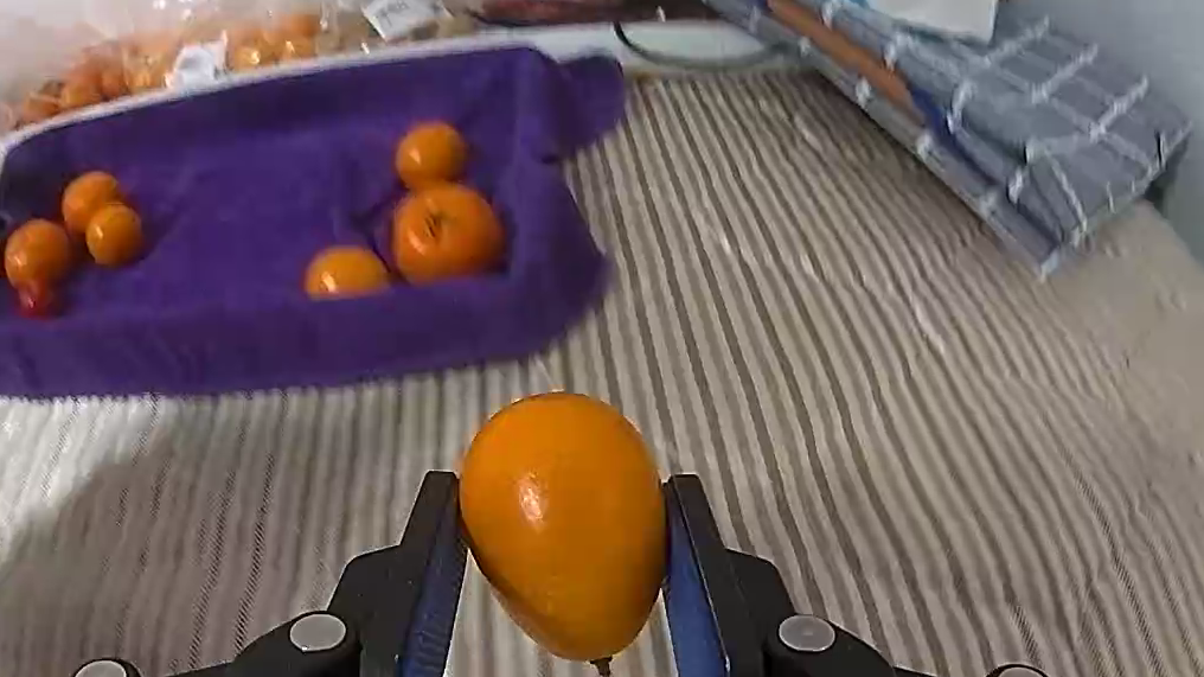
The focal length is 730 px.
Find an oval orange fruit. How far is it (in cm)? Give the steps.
Pixel: (563, 510)
Edges: (482, 570), (659, 481)
Size in the image = √((659 - 482)² + (570 - 481)²) = 198 px
Physical size ≈ 2.9 cm
Depth = focal length · physical size / size in the image = 730 · 2.9 / 198 = 10.7 cm
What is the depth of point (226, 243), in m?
0.34
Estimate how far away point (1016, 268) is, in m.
0.29
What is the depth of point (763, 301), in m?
0.29
